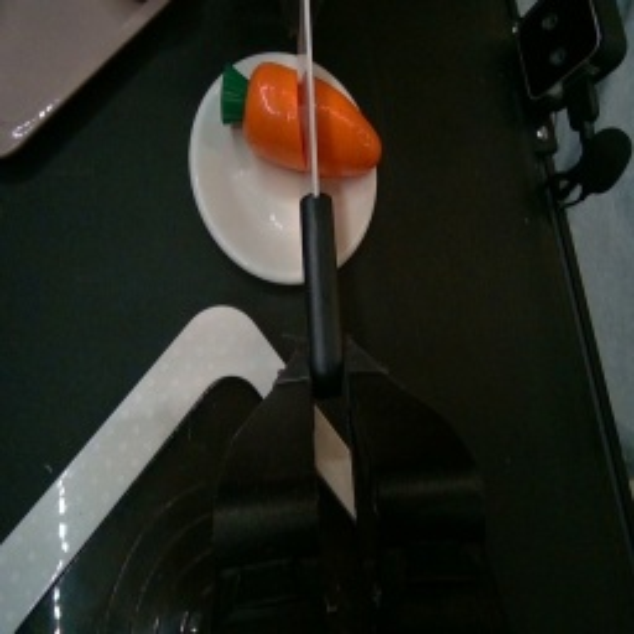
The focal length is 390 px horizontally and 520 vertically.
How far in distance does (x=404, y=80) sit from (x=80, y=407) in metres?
0.219

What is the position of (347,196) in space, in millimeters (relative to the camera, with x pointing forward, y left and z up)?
(207, -16, 49)

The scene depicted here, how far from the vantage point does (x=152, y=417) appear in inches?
5.88

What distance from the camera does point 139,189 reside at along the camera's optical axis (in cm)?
18.9

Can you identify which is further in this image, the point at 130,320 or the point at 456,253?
the point at 456,253

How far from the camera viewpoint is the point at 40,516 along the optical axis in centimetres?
13.7

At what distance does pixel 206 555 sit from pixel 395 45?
0.231 metres

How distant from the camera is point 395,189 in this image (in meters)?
0.223

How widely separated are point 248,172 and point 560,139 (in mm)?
213

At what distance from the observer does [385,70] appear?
232mm

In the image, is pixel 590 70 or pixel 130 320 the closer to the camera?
pixel 130 320

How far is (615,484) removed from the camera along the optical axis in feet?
0.749

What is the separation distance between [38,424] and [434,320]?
19.6 cm

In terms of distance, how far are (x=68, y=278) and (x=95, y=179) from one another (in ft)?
0.125

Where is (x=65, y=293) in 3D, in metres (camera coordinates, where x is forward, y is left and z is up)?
(0.176, 0.116, 0.009)

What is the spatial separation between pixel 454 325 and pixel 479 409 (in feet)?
0.124

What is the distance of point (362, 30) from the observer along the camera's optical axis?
0.233 metres

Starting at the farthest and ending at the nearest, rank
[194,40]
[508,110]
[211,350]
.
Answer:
[508,110] → [194,40] → [211,350]

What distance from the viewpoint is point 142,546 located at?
0.144 metres

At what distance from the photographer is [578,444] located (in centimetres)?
22.7

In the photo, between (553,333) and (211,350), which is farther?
(553,333)

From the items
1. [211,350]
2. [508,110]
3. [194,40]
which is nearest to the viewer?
[211,350]

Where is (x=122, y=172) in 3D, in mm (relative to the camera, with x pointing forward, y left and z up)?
(188, 96, 54)
